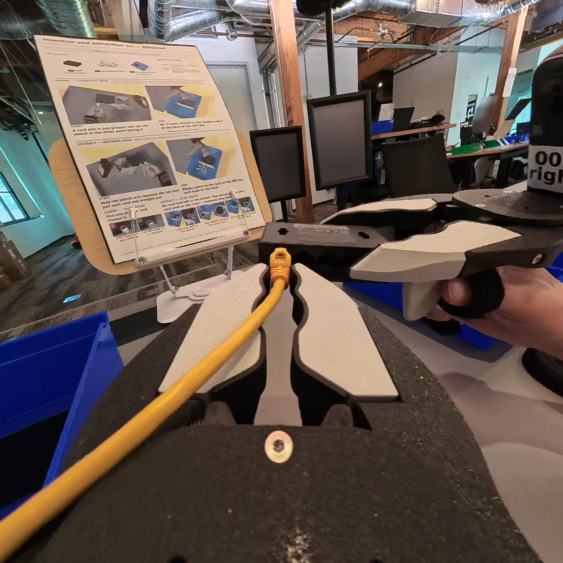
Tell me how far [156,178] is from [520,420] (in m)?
0.586

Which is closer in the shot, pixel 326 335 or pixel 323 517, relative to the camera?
pixel 323 517

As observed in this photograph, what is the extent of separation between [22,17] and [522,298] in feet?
16.207

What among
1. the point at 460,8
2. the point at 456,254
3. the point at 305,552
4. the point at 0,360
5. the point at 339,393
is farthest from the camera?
the point at 460,8

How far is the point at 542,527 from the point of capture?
0.163 meters

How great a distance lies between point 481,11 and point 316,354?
274.49 inches

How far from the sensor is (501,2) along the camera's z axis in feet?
13.171

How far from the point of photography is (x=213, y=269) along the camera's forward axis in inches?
110.58

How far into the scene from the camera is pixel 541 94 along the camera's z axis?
139mm

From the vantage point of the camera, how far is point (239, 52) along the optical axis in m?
3.463

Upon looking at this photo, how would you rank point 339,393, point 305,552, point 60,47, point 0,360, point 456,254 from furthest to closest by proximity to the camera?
point 60,47, point 0,360, point 456,254, point 339,393, point 305,552

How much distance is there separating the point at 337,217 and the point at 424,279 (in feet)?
0.286

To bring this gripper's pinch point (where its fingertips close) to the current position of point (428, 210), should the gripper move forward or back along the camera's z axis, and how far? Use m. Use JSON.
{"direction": "forward", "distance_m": 0.032}

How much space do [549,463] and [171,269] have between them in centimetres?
336.3

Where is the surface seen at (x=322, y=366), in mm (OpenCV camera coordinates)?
(12, 26, 71)

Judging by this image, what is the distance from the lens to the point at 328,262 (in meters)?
0.145

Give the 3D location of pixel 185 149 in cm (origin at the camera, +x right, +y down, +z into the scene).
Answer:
(-18.2, -24.9, 44.6)

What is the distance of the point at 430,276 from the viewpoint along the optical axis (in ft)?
0.413

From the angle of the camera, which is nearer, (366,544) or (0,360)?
(366,544)

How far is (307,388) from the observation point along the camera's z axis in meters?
0.071

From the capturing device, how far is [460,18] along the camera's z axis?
155.42 inches

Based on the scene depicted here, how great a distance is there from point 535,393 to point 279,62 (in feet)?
11.381

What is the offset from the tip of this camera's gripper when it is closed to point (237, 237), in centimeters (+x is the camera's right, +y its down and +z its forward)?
(-8.5, -7.8, 31.6)

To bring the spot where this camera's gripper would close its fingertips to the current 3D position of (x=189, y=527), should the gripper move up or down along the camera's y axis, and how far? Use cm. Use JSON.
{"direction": "down", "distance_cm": 4.9}

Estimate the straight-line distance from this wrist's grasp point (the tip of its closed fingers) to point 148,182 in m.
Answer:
0.399

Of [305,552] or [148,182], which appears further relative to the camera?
[148,182]

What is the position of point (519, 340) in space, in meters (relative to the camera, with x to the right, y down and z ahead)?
(0.188, 0.047, 0.186)
